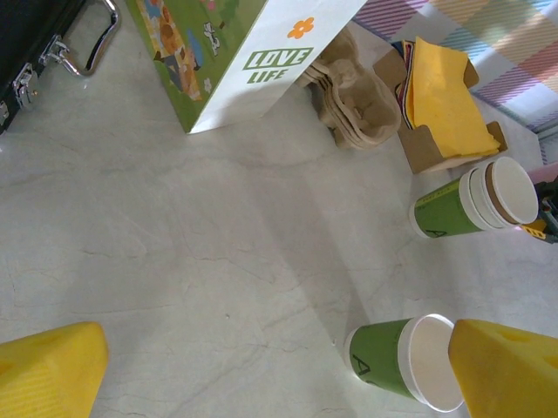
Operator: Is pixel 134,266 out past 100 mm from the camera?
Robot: Yes
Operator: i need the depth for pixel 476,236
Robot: 597 mm
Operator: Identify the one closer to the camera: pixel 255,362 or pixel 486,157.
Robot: Pixel 255,362
